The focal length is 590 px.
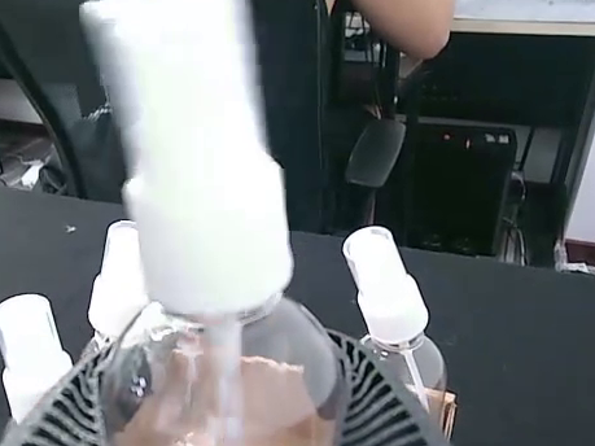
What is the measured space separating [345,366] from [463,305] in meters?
0.33

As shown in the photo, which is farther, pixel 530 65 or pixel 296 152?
pixel 530 65

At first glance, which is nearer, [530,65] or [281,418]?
[281,418]

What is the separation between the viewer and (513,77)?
158.8cm

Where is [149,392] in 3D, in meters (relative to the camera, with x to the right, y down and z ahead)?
(-0.027, 0.031, 0.104)

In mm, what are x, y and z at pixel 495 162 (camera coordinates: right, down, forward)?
(511, -155, 1574)

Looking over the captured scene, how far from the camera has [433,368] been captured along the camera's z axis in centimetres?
24.6

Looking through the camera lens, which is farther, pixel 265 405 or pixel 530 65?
pixel 530 65

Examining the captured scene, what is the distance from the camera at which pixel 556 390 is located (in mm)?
352

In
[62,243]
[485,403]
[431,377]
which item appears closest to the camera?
[431,377]

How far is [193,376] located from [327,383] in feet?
0.08

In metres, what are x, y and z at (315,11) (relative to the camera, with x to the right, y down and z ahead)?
(0.021, -0.254, 0.722)

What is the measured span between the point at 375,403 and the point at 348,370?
10mm

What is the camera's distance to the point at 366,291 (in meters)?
0.23

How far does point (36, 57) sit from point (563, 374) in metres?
0.75

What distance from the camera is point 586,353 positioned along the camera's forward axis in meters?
0.38

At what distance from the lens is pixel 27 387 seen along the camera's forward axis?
189 millimetres

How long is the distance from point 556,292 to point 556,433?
13.4 cm

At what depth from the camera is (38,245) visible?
493 millimetres

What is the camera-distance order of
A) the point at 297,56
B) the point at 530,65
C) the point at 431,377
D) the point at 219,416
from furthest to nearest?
the point at 530,65
the point at 297,56
the point at 431,377
the point at 219,416

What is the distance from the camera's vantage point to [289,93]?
792mm

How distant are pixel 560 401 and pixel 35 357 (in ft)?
0.95

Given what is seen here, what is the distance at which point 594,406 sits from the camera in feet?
1.12
